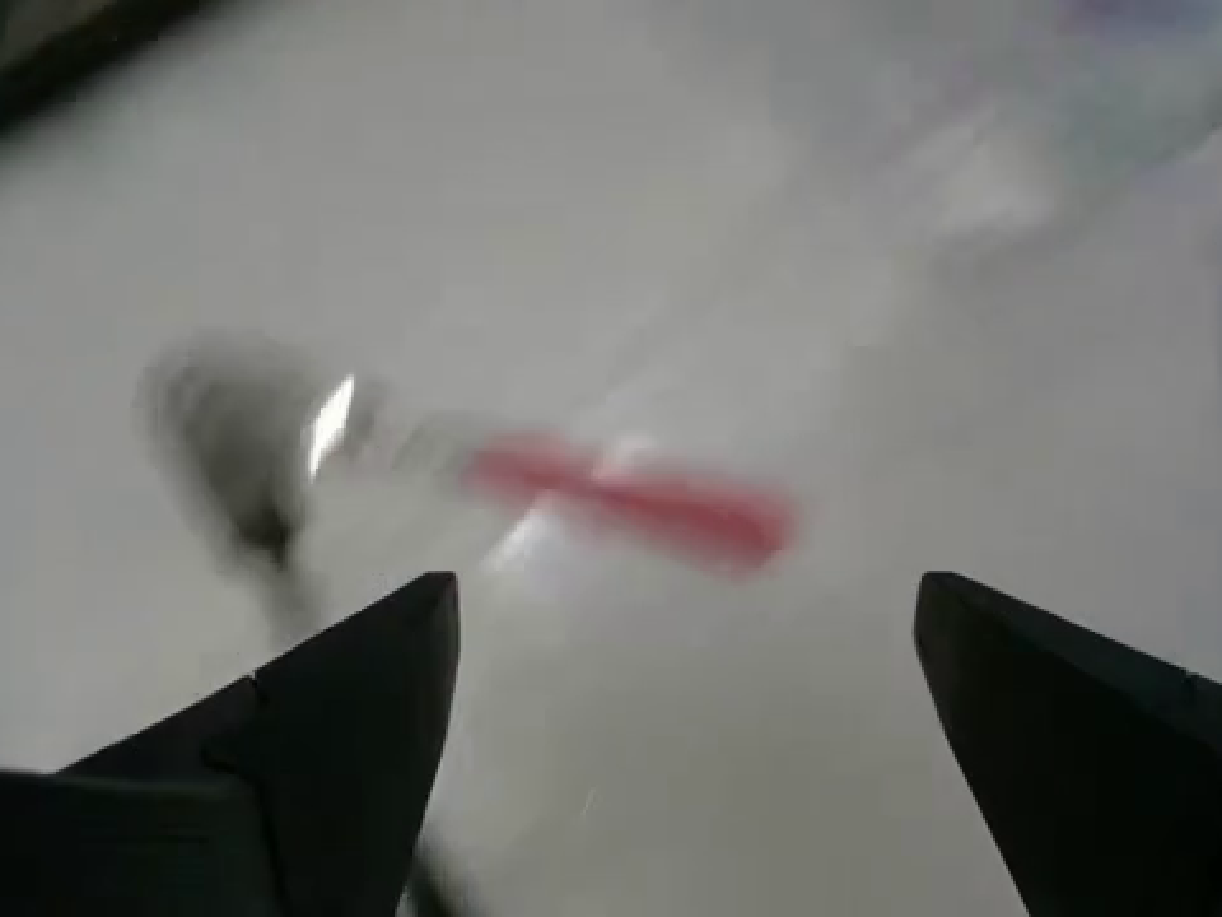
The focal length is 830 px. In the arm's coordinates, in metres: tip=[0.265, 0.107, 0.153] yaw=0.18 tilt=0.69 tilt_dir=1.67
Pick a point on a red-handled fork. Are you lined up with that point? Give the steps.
Red-handled fork: pixel (528, 485)
Going straight down, the gripper lands at: (615, 695)
Gap right in the image ≈ -0.029 m
Gap up in the image ≈ 0.067 m
Image right, in the arm's axes = (cos(yaw), sin(yaw)) = (cos(0.18), sin(0.18)) = (0.984, 0.179)
Image up, in the arm's axes = (-sin(yaw), cos(yaw)) = (-0.179, 0.984)
Move = gap right × image right + gap up × image up = -0.029 × (0.984, 0.179) + 0.067 × (-0.179, 0.984) = (-0.041, 0.061) m
New position = tip + move = (0.265, 0.107) + (-0.041, 0.061) = (0.224, 0.168) m
Length of the move = √((-0.041)² + 0.061²) = 0.073 m
Lined up (within 0.02 m)? 0.073 ≥ 0.02, so no
